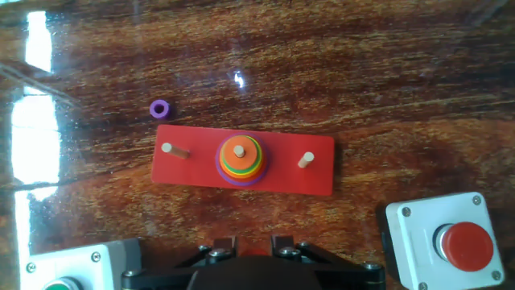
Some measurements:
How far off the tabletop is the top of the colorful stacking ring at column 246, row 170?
4.9 cm
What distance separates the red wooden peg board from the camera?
34.6 cm
